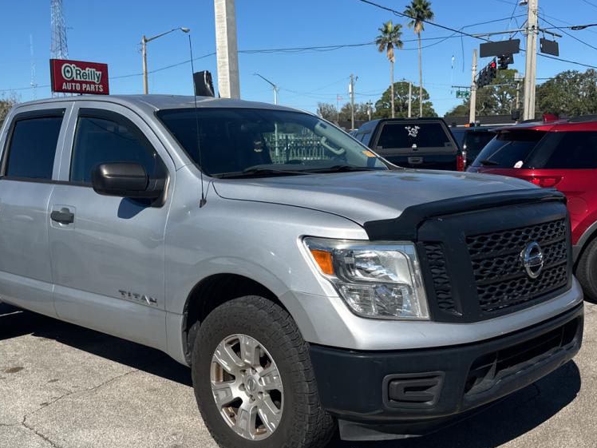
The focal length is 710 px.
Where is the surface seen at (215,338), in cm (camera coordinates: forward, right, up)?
(348, -40, -56)

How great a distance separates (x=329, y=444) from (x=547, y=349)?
4.02ft

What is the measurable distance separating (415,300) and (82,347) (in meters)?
3.47

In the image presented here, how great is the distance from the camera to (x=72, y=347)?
18.4ft

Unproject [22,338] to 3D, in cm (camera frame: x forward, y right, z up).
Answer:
(588, -228, -95)

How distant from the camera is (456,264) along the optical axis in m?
3.08

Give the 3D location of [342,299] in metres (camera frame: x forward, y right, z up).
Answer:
(2.99, 0.19, -0.32)

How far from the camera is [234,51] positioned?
12.9 metres

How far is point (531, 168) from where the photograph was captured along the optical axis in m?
6.76

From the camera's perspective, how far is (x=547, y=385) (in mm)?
4579

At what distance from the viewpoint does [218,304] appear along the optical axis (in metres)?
3.77

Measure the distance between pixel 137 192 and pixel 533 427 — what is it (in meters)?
2.52

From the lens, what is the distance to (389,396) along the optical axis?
9.68 ft

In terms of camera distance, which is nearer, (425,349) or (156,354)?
(425,349)

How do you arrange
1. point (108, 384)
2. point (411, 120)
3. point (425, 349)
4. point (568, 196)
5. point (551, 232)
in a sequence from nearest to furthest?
1. point (425, 349)
2. point (551, 232)
3. point (108, 384)
4. point (568, 196)
5. point (411, 120)

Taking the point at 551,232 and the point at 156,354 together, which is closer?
the point at 551,232

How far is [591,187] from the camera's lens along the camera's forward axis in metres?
6.58

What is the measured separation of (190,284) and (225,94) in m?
9.56

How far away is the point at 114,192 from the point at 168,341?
86 cm

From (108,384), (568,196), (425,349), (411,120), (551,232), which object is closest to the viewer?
(425,349)

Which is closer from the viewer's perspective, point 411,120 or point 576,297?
point 576,297

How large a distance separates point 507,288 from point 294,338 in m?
1.02

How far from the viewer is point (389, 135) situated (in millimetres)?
12971
